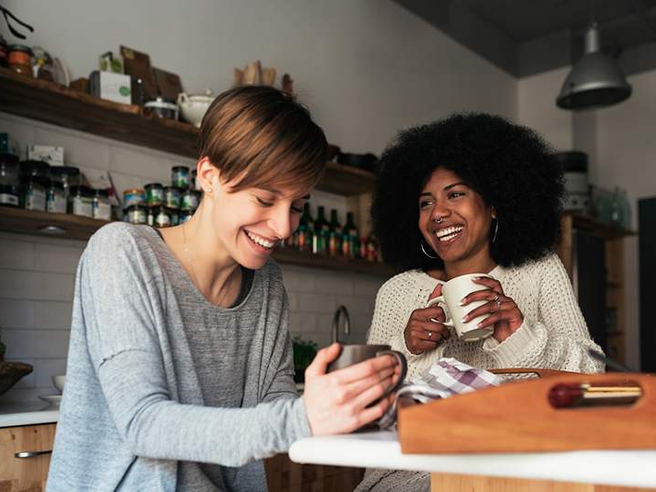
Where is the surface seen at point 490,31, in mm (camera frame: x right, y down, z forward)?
(1341, -1765, 5874)

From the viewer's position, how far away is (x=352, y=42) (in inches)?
177

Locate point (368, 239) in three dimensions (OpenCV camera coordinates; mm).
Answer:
(227, -39, 4043)

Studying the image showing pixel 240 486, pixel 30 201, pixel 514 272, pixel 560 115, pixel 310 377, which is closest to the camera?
pixel 310 377

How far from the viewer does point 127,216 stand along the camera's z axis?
9.36 feet

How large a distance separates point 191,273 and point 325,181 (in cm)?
262

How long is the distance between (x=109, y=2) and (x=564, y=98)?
8.92 feet

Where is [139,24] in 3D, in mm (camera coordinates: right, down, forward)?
(-839, -987, 3211)

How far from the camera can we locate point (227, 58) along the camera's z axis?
365 cm

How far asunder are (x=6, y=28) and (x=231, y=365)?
6.61ft

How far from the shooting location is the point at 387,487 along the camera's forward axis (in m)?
1.55

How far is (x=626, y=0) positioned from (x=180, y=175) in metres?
3.90

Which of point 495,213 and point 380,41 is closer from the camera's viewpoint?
point 495,213

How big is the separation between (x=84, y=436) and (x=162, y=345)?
0.64ft

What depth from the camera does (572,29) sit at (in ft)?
19.2

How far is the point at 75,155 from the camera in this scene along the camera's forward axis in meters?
2.88

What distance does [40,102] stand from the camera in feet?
8.58

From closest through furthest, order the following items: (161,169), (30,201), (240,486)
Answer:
(240,486), (30,201), (161,169)

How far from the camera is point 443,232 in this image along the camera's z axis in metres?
2.05

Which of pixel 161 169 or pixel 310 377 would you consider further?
pixel 161 169

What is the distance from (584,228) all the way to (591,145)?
1.12m

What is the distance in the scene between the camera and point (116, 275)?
1.12 meters

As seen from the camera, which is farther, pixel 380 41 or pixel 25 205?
pixel 380 41
